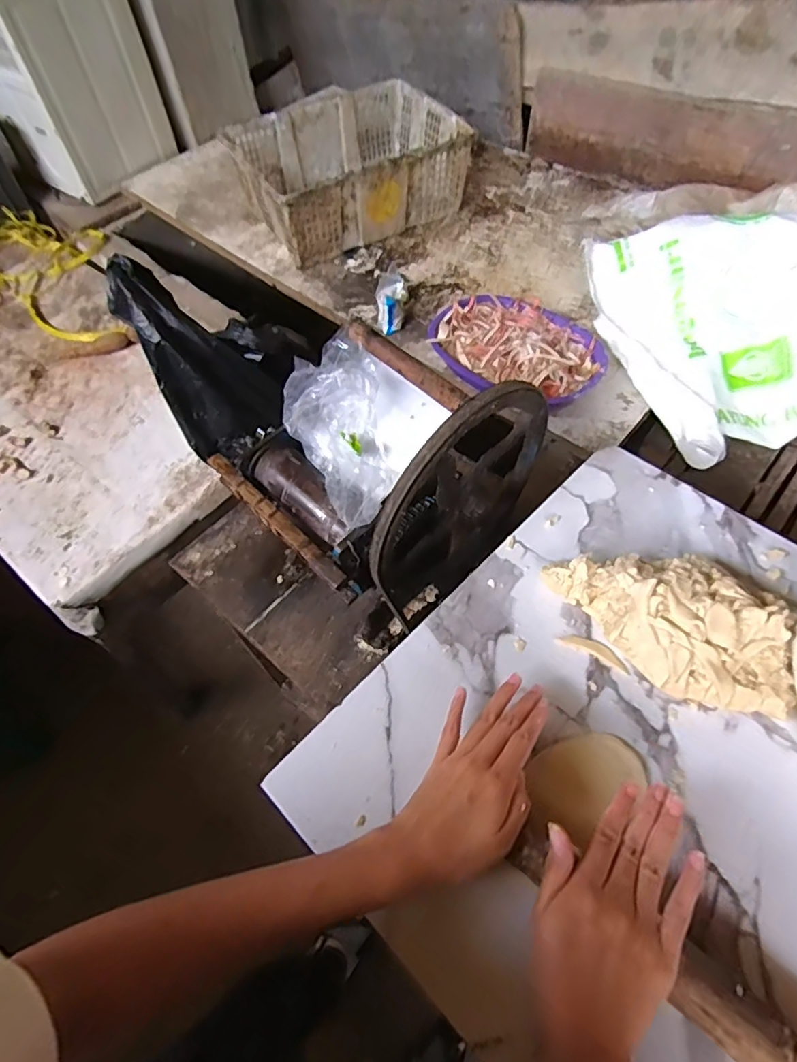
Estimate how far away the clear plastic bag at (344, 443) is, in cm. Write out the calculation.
Endpoints: (333, 338), (353, 530)
Real span: about 20.3 cm
Apparent span = sqrt((353 - 333)^2 + (530 - 338)^2) = 193 px
Focal length: about 540 px
Distance = focal length * real span / apparent span = 540 * 20.3 / 193 = 56.8 cm
